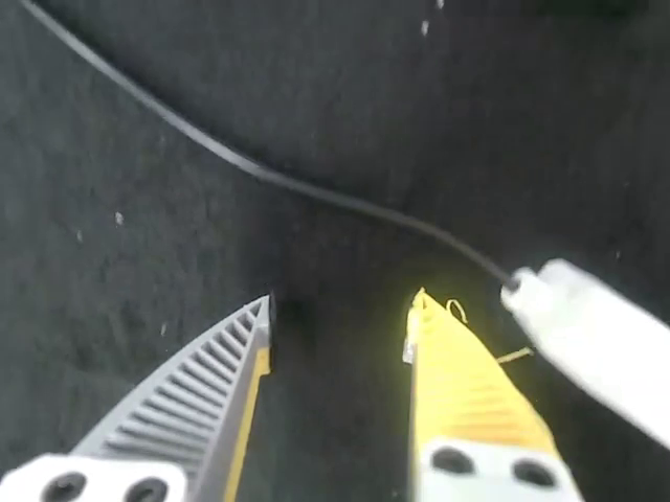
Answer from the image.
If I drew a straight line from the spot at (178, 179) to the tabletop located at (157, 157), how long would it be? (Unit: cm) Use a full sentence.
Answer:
From the spot at (178, 179) to the tabletop located at (157, 157) it is 0.7 centimetres.
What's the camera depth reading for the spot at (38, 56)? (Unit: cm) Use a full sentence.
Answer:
In this image, the depth of the spot at (38, 56) is roughly 11.0 centimetres.
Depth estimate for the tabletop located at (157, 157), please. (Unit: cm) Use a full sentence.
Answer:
The tabletop located at (157, 157) is at a depth of 11.6 centimetres.
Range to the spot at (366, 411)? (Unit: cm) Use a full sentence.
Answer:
Relative to the camera, the spot at (366, 411) sits at a depth of 13.1 centimetres.
